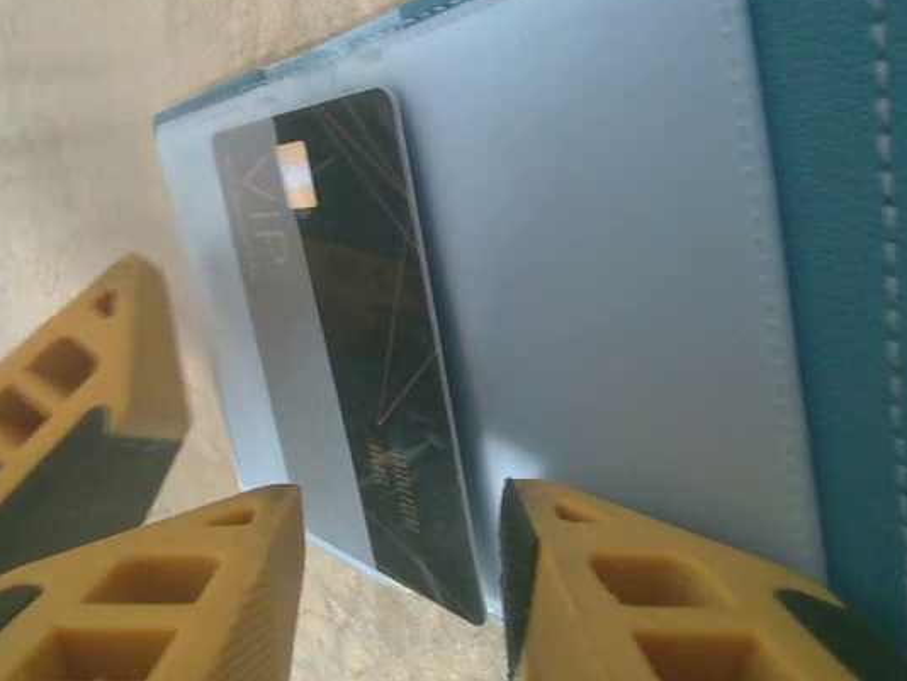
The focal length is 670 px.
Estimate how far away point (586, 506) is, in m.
0.082
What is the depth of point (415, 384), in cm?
10.5
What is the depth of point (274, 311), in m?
0.135
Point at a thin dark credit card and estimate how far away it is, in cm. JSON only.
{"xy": [343, 180], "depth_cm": 10.5}
